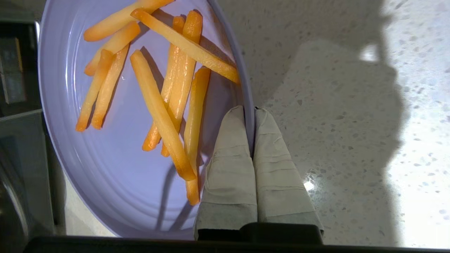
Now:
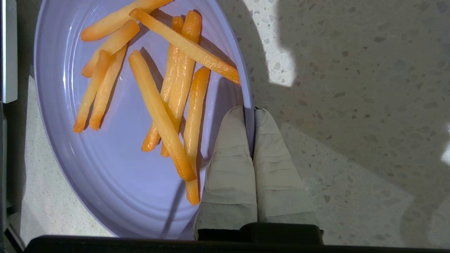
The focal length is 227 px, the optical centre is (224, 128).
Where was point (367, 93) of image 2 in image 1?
[304, 20]
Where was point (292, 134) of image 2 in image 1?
[265, 65]
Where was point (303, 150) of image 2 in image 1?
[275, 74]
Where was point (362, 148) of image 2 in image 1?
[312, 58]
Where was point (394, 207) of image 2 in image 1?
[343, 92]
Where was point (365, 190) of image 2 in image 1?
[322, 88]
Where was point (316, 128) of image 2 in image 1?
[279, 55]
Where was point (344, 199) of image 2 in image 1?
[311, 99]
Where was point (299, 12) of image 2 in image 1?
out of view
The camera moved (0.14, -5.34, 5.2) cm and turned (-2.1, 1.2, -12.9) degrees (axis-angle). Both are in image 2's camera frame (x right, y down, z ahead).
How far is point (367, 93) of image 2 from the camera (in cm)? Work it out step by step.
Match in image 1: (304, 20)
Lens distortion: small
With the camera's turn undone = (304, 20) rotated by (2.1, -1.2, 12.9) degrees = (323, 31)
Parallax in y = 31 - 93 = -62 px
Pixels from centre = 31 - 128 = -97 px
Depth = (focal length * move down - pixels from centre * move ahead) / parallax = (227 * (-5.34) - (-97) * 5.2) / (-62) = (-1212.18 - (-504.4)) / (-62) = -707.78 / (-62) = 11.4 cm
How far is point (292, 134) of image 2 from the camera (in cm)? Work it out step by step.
Match in image 1: (265, 65)
Lens distortion: small
With the camera's turn undone = (265, 65) rotated by (2.1, -1.2, 12.9) degrees = (275, 67)
Parallax in y = 67 - 134 = -67 px
Pixels from centre = 67 - 128 = -61 px
Depth = (focal length * move down - pixels from centre * move ahead) / parallax = (227 * (-5.34) - (-61) * 5.2) / (-67) = (-1212.18 - (-317.2)) / (-67) = -894.98 / (-67) = 13.4 cm
